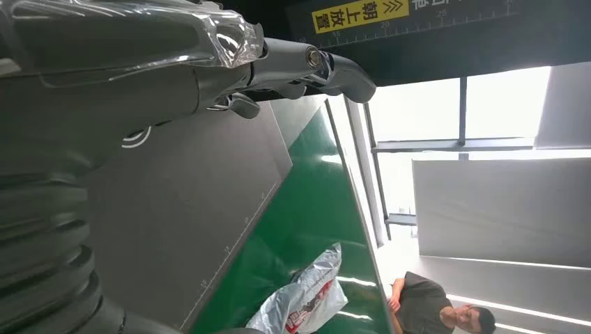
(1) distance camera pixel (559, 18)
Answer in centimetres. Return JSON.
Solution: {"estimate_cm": 23.2}
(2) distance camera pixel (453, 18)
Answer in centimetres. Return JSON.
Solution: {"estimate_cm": 25.8}
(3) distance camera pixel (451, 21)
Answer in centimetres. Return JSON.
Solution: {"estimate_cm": 26.0}
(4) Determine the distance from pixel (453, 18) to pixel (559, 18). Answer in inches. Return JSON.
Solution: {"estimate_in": 3.0}
